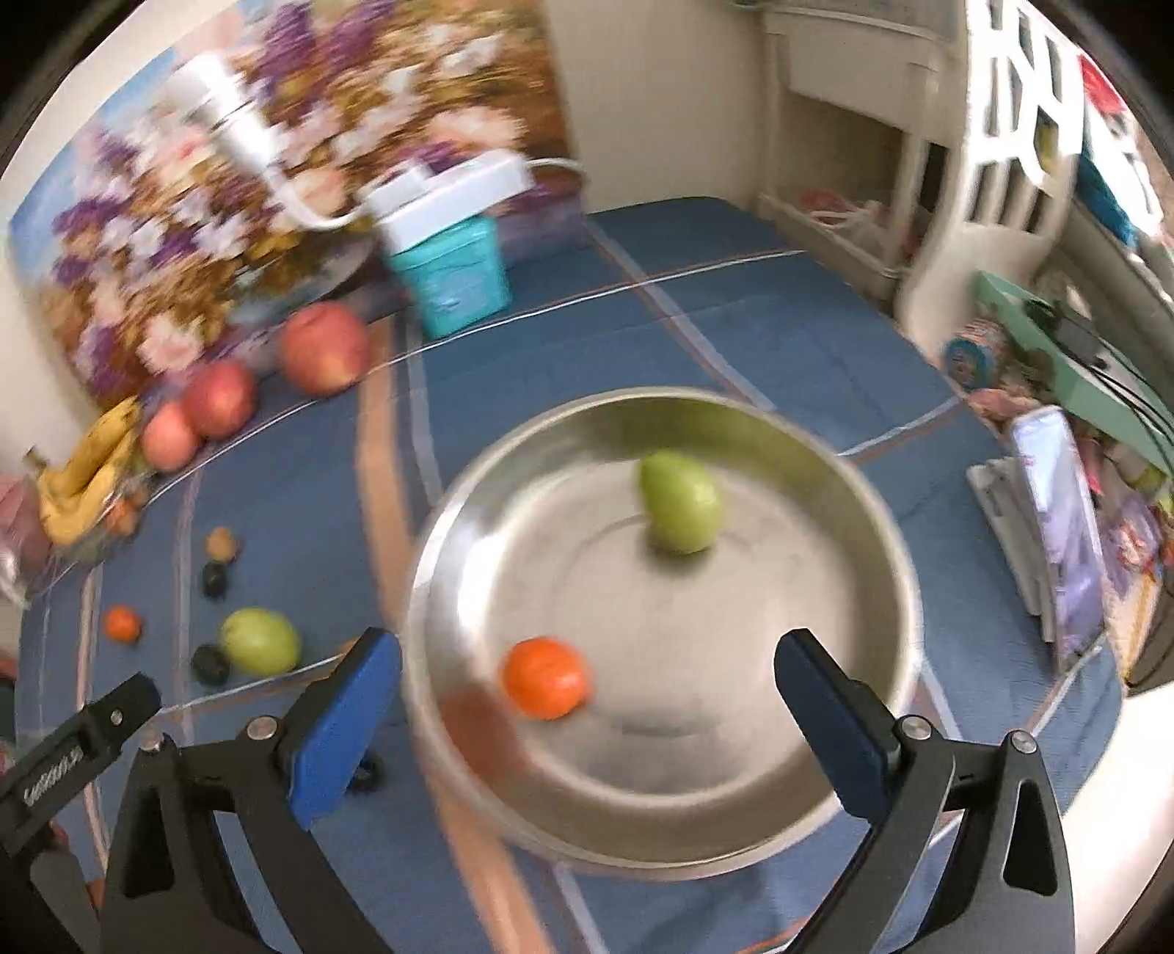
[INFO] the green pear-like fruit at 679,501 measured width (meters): 0.037
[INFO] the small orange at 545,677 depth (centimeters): 17.4
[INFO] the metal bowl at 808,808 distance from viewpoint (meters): 0.130
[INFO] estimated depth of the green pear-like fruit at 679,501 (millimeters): 206
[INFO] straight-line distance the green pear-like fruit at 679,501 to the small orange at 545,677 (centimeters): 9.9
